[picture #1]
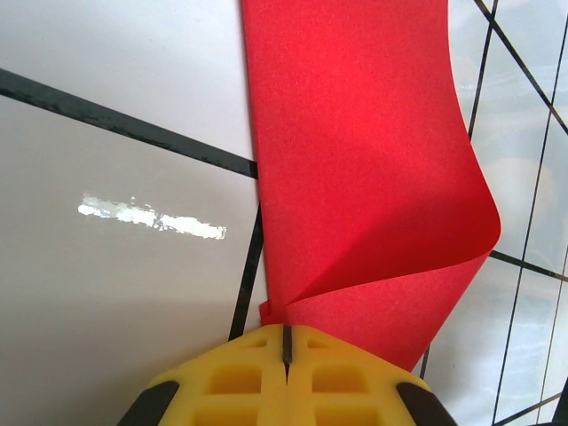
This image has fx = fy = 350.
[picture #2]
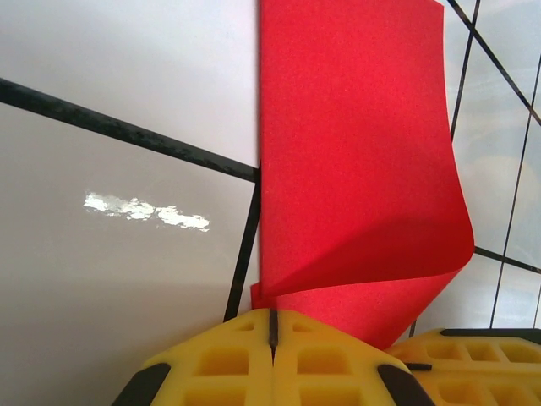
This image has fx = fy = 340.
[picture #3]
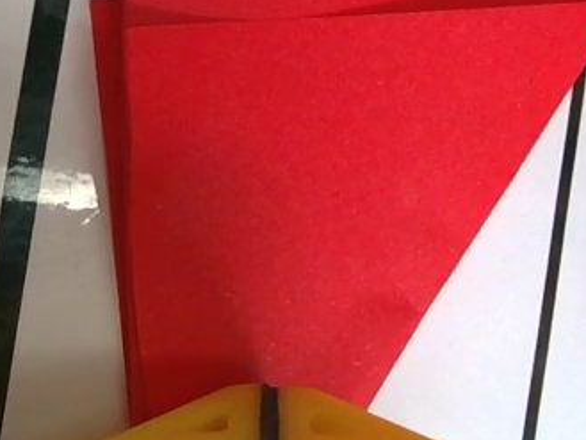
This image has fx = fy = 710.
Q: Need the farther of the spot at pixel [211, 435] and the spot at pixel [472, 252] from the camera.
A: the spot at pixel [472, 252]
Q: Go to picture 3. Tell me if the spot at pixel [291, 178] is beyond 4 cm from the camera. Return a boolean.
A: true
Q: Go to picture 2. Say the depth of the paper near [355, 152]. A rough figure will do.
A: 11 cm
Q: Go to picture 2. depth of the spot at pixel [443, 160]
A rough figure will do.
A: 15 cm
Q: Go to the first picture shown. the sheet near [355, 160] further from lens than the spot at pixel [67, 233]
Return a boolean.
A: true
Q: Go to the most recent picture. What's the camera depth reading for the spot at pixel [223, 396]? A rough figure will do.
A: 9 cm
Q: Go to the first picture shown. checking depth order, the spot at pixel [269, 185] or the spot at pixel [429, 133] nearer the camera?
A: the spot at pixel [269, 185]
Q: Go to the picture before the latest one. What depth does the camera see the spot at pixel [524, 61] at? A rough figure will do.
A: 20 cm
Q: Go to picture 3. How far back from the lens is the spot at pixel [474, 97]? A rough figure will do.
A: 11 cm
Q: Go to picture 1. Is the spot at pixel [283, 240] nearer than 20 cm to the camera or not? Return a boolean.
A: true
